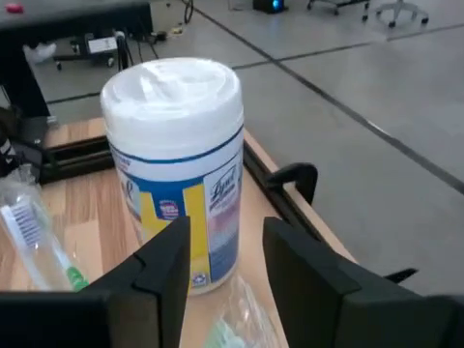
width across the white cap (millimeters) = 97
estimated depth of the white cap (millimeters) = 211
